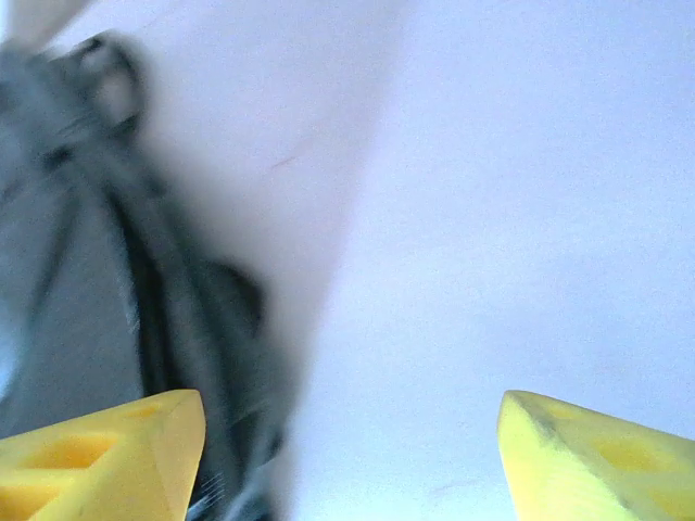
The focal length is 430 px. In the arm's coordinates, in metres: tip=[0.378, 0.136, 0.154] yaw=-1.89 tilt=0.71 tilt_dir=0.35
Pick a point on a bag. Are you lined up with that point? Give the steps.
Bag: pixel (119, 315)
Spot straight below the gripper: (476, 345)
Error right in the picture: about -0.229 m
Error up in the picture: about 0.008 m
Picture right, in the arm's axes = (cos(yaw), sin(yaw)) = (cos(-1.89), sin(-1.89)) = (-0.314, -0.949)
Picture up, in the arm's axes = (-sin(yaw), cos(yaw)) = (0.949, -0.314)
Move = error right * picture right + error up * picture up = -0.229 * (-0.314, -0.949) + 0.008 * (0.949, -0.314) = (0.079, 0.215) m
Target = tip + move = (0.378, 0.136) + (0.079, 0.215) = (0.457, 0.351) m
Length of the move = sqrt(0.079^2 + 0.215^2) = 0.229 m
Lined up (within 0.02 m)? 0.229 >= 0.02, so no
